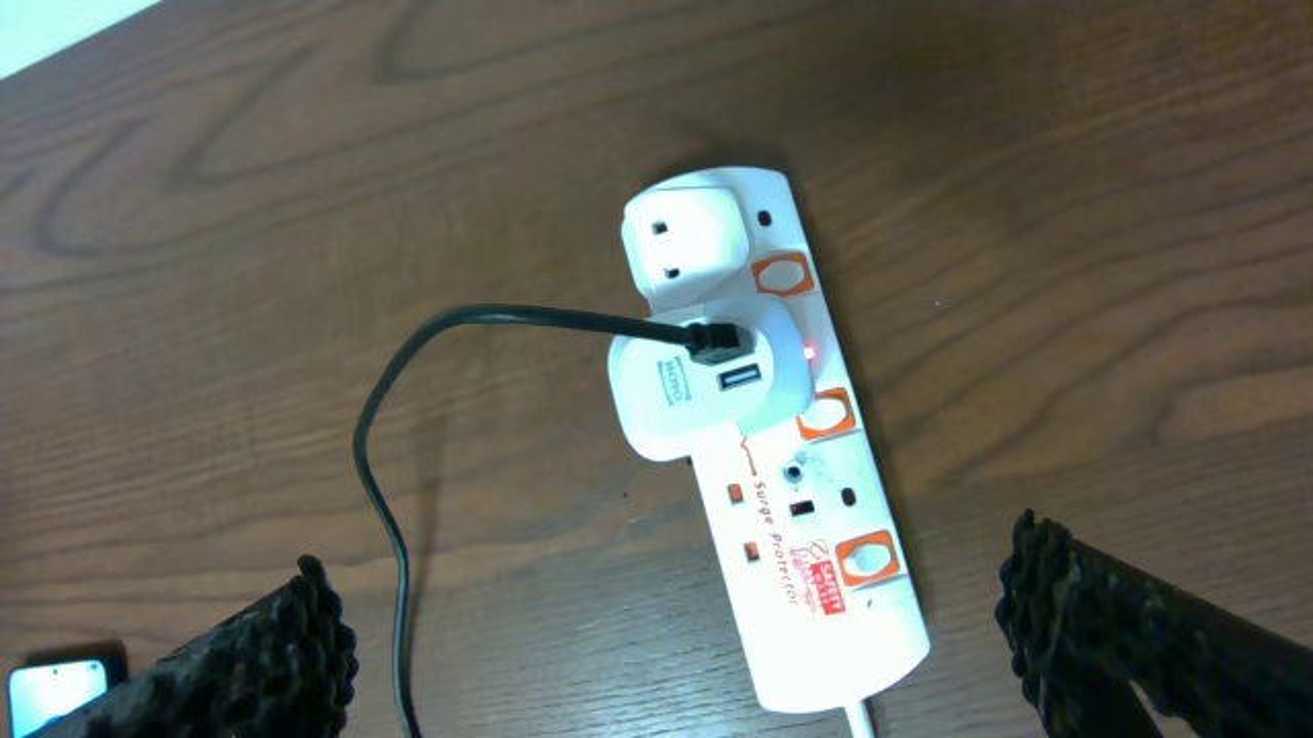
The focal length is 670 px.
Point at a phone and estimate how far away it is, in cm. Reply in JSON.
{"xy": [52, 687], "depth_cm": 35.3}
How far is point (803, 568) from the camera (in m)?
0.25
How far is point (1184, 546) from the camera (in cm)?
24.2
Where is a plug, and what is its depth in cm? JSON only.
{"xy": [686, 398], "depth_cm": 22.9}
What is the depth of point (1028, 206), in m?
0.26
